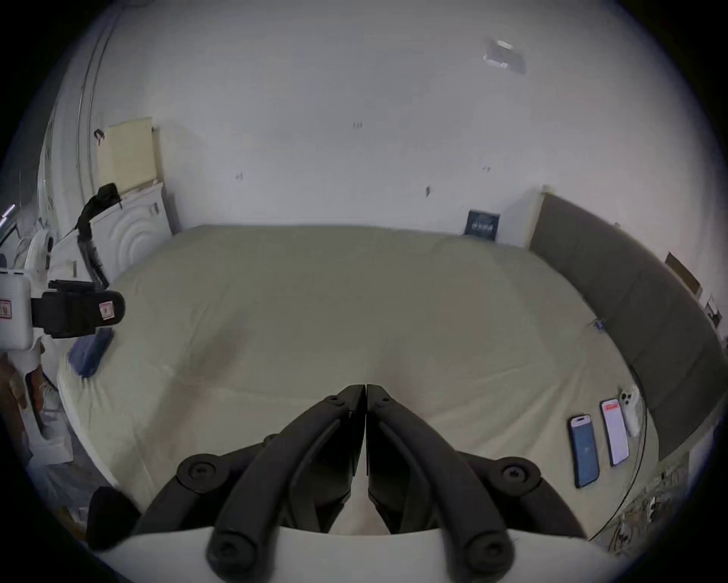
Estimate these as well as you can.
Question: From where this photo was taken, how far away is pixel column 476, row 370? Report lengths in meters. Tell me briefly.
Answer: Seen from the camera, pixel column 476, row 370 lies at a depth of 0.357 m.

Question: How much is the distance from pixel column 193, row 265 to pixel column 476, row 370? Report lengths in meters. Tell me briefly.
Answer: The distance of pixel column 193, row 265 from pixel column 476, row 370 is about 0.958 m.

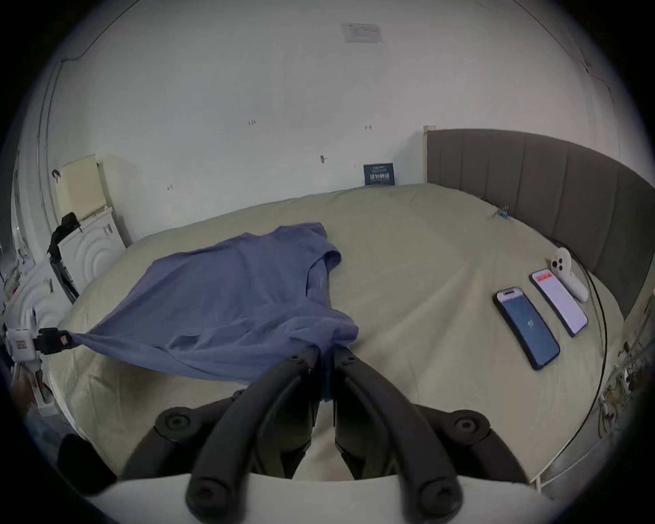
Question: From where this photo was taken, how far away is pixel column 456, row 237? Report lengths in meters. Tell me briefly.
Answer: Seen from the camera, pixel column 456, row 237 lies at a depth of 0.389 m.

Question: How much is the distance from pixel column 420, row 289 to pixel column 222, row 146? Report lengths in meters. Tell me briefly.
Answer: The distance of pixel column 420, row 289 from pixel column 222, row 146 is about 1.143 m.

